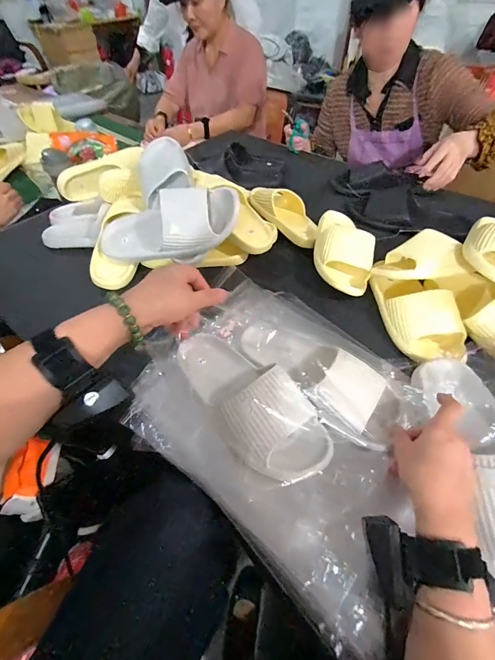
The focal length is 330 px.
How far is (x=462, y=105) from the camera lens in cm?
90.1

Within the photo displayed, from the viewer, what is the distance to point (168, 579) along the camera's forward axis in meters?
0.45

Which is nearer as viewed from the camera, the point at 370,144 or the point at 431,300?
the point at 431,300

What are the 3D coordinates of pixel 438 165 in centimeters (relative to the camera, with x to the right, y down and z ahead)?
(42.0, -36.2, 72.3)

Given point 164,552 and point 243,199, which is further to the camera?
point 243,199

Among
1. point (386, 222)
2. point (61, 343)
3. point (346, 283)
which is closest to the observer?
point (61, 343)

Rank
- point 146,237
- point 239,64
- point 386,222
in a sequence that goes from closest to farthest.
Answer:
point 146,237 → point 386,222 → point 239,64

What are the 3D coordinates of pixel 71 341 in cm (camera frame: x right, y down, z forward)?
(-16.4, 1.1, 30.5)

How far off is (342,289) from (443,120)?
0.75m

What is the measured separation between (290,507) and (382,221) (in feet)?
2.23

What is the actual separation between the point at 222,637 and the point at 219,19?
178.2cm

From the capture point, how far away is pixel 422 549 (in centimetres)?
30.4

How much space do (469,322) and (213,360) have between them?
0.40 m

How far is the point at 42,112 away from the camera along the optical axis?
1275 mm

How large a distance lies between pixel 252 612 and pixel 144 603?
142 mm

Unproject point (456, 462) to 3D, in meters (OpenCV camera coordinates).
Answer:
(0.216, 0.137, 0.340)

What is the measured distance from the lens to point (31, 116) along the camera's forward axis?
4.128 feet

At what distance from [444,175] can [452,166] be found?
0.084 ft

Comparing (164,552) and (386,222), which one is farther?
(386,222)

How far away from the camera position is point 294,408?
1.376 ft

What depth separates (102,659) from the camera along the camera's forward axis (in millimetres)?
389

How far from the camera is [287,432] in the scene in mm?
410

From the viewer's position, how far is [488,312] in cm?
48.7
